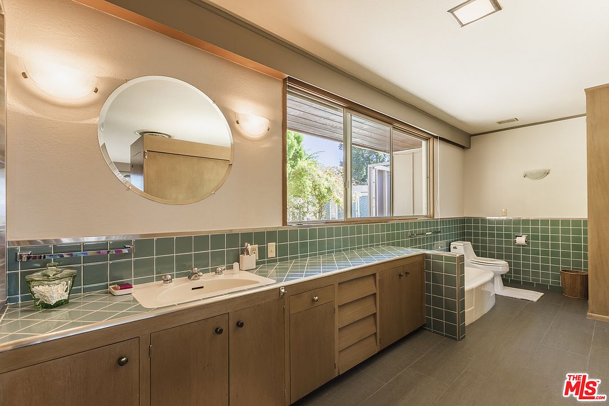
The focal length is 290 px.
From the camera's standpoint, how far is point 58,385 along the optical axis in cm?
101

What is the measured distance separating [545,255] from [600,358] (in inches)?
94.0

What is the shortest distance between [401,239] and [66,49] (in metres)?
3.39

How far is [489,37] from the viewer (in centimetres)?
218

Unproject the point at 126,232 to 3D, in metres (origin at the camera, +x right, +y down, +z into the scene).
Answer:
(-0.99, 0.16, 1.58)

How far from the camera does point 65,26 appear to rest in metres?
1.42

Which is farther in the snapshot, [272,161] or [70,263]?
[272,161]

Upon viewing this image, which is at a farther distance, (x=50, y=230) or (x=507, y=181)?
(x=507, y=181)

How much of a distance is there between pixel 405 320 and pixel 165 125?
2481mm

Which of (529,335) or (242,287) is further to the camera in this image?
(529,335)

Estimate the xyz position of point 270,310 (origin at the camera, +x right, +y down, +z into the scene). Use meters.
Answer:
(-0.19, 0.60, 1.60)

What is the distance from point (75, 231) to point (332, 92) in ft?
7.14

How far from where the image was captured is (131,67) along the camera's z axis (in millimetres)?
1624

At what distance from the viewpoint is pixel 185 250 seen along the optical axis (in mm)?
1778

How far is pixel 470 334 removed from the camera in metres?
2.75

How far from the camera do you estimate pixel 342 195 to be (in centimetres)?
291

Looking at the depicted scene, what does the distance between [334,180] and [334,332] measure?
4.73ft

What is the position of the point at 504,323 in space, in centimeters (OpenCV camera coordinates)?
(211, 127, 301)

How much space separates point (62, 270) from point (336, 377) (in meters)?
1.79

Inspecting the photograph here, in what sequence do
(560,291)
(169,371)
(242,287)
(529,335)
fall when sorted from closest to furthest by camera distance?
(169,371), (242,287), (529,335), (560,291)

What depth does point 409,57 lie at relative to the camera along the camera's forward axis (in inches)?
97.6

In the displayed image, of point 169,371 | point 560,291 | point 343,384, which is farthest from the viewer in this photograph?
point 560,291

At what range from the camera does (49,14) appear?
139cm
